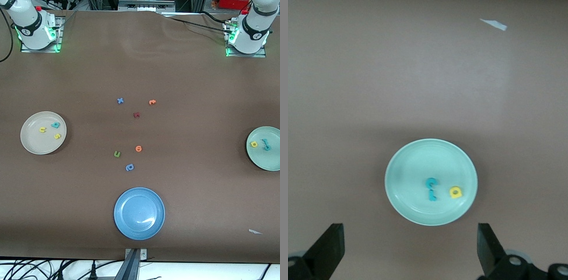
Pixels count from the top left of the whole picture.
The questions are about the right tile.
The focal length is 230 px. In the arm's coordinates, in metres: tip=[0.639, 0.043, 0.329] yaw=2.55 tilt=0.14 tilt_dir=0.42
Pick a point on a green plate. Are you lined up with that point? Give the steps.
Green plate: pixel (413, 166)
Spot straight below the gripper: (432, 140)
Offset right in the picture ≈ -0.044 m
Offset up in the picture ≈ -0.061 m
Picture right, in the arm's axes = (cos(yaw), sin(yaw)) = (cos(2.55), sin(2.55)) = (-0.830, 0.558)
Picture up, in the arm's axes = (-sin(yaw), cos(yaw)) = (-0.558, -0.830)
Move = offset right * picture right + offset up * picture up = -0.044 * (-0.830, 0.558) + (-0.061) * (-0.558, -0.830) = (0.071, 0.026) m
Target = tip + move = (0.639, 0.043) + (0.071, 0.026) = (0.710, 0.069) m
Distance to move = sqrt(0.071^2 + 0.026^2) = 0.076 m
Lined up (within 0.02 m)? 0.076 >= 0.02, so no
